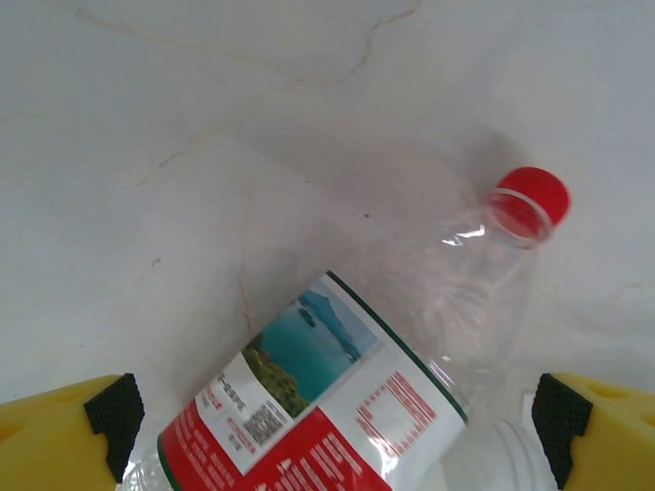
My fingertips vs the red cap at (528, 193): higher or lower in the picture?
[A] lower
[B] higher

A

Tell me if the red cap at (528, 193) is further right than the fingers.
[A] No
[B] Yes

B

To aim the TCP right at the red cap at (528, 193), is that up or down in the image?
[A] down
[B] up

B

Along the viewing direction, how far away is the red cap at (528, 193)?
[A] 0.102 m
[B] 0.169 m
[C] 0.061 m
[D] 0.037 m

B

